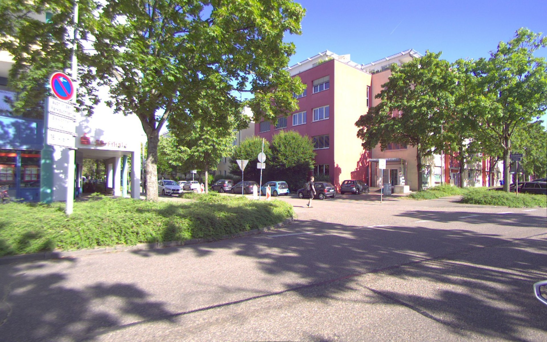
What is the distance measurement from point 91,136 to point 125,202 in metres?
11.8

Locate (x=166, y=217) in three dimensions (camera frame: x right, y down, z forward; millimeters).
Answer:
(-2726, 1056, 6996)

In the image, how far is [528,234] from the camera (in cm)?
761

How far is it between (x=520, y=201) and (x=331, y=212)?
1331 centimetres

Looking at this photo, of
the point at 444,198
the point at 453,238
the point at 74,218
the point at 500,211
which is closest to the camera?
the point at 74,218

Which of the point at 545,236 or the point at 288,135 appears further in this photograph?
the point at 288,135

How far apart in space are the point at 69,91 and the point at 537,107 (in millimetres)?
24813

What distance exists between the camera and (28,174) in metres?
15.3

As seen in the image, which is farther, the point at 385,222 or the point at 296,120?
the point at 296,120

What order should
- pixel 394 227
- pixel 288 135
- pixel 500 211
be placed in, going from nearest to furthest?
pixel 394 227 → pixel 500 211 → pixel 288 135

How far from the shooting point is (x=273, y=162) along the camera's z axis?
31309 millimetres

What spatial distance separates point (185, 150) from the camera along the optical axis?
69.0 feet

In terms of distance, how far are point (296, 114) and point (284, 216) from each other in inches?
1127

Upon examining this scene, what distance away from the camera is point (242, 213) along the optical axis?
325 inches

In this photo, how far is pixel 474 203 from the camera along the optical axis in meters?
16.9

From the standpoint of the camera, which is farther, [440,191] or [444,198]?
[440,191]

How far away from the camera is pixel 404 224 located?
928 centimetres

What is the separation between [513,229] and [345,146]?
85.7ft

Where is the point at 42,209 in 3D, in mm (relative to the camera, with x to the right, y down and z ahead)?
(-6026, 899, 7251)

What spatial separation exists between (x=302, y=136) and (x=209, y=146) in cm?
1537

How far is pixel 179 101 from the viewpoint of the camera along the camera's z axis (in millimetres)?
9067

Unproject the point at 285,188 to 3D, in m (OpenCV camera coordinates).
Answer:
(0.99, 1.50, 28.66)

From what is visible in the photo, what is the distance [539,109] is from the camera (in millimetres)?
18160
